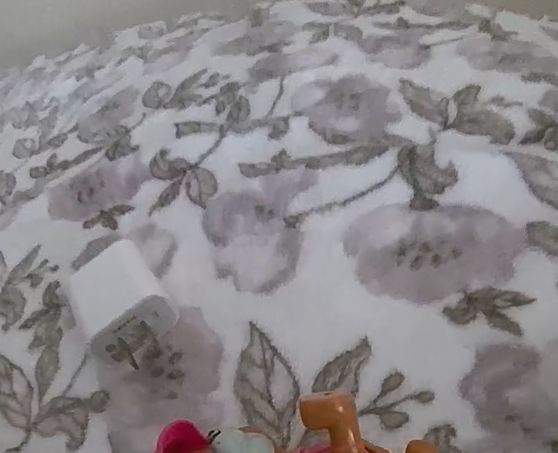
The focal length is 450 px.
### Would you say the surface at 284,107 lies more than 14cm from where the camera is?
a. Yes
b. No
a. Yes

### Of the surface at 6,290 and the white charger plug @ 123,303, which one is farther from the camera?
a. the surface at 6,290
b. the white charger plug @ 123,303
a. the surface at 6,290

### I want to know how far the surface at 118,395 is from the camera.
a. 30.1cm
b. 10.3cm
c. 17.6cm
c. 17.6cm

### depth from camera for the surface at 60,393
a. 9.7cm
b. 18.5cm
b. 18.5cm

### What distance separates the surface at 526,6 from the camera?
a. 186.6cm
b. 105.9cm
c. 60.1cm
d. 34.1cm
d. 34.1cm

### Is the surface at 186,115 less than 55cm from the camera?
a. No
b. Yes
b. Yes

